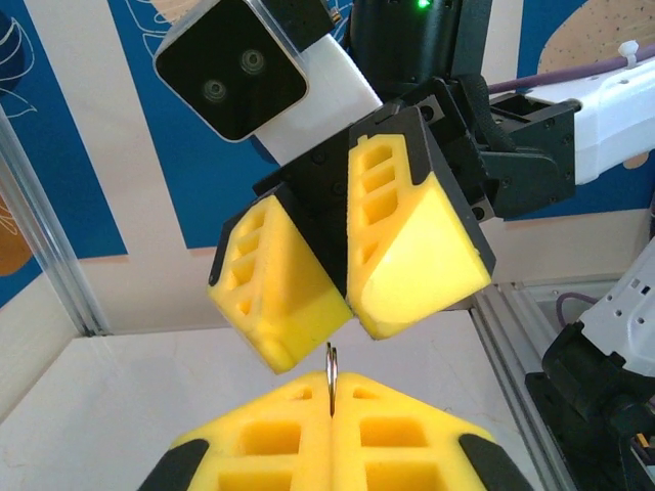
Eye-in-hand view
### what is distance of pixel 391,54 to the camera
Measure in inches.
7.8 in

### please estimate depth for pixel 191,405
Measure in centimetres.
56.3 cm

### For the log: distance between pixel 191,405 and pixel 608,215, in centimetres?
70.7 cm

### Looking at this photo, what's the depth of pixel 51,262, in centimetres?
69.9 cm

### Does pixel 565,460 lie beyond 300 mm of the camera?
yes

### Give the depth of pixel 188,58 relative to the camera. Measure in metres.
0.133 m

